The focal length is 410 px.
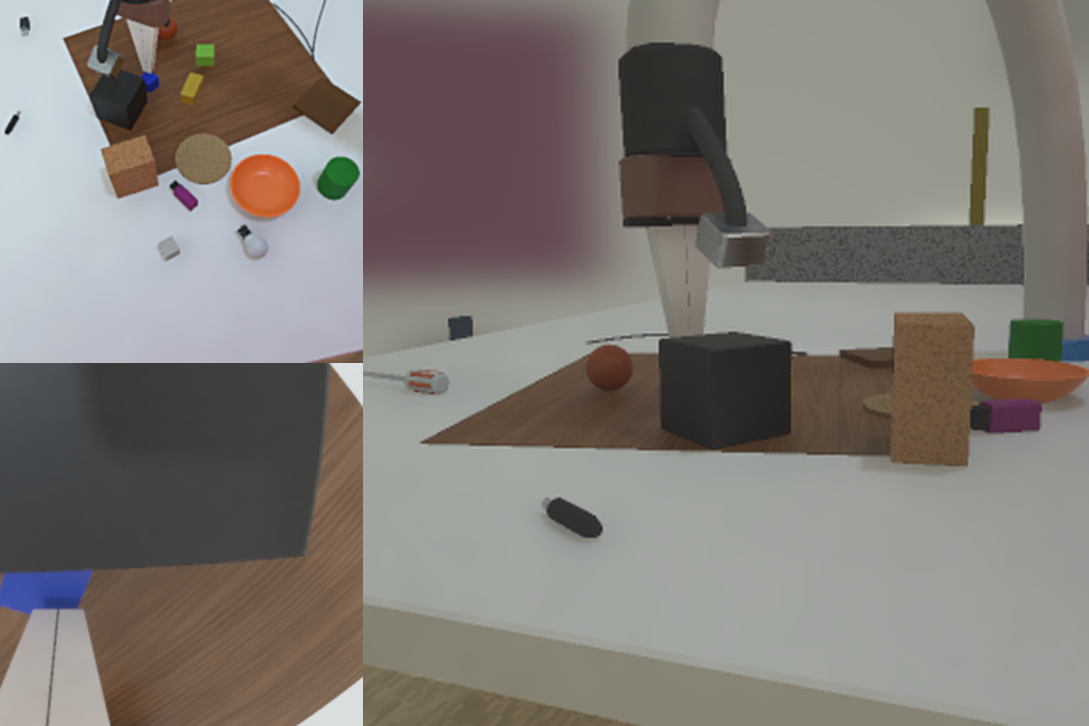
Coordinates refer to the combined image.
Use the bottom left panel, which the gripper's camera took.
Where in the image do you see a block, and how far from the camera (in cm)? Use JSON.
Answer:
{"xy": [104, 363], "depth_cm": 4.7}

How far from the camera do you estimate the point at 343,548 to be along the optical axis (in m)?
0.150

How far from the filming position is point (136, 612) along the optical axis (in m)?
0.147

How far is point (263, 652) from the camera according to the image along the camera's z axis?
0.171 meters

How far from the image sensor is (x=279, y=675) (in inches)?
7.14
